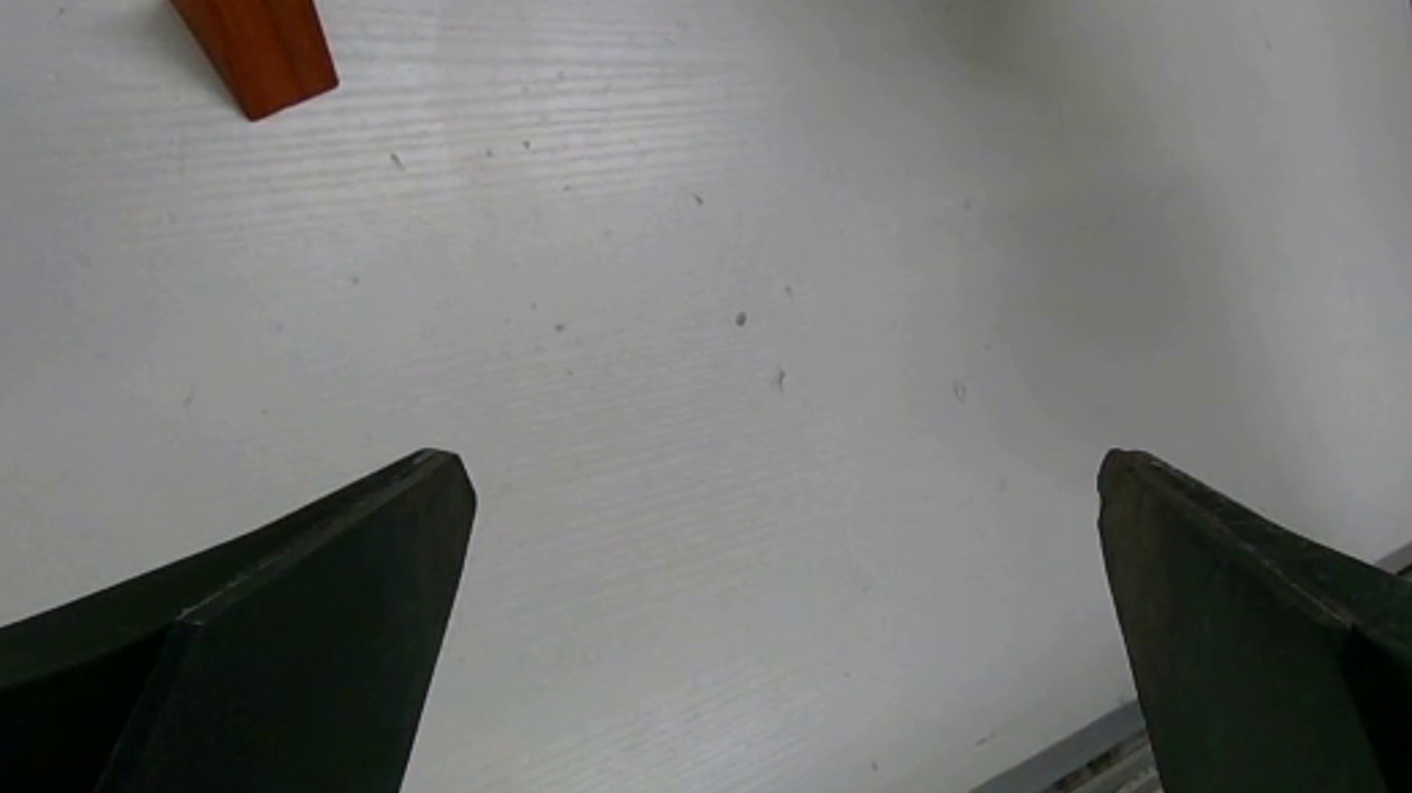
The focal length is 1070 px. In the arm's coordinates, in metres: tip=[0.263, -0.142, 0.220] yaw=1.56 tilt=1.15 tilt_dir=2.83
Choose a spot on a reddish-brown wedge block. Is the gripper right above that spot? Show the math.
Reddish-brown wedge block: at (251, 6)
Where the gripper would land: (424, 512)
Offset right in the image ≈ -0.060 m
Offset up in the image ≈ 0.135 m
Image right, in the arm's axes = (cos(yaw), sin(yaw)) = (cos(1.56), sin(1.56)) = (0.011, 1.000)
Image up, in the arm's axes = (-sin(yaw), cos(yaw)) = (-1.000, 0.011)
Move = offset right * image right + offset up * image up = -0.060 * (0.011, 1.000) + 0.135 * (-1.000, 0.011) = (-0.136, -0.059) m
New position = tip + move = (0.263, -0.142) + (-0.136, -0.059) = (0.127, -0.201) m
Length of the move = sqrt((-0.136)^2 + (-0.059)^2) = 0.148 m
Lined up (within 0.02 m)? 0.148 >= 0.02, so no
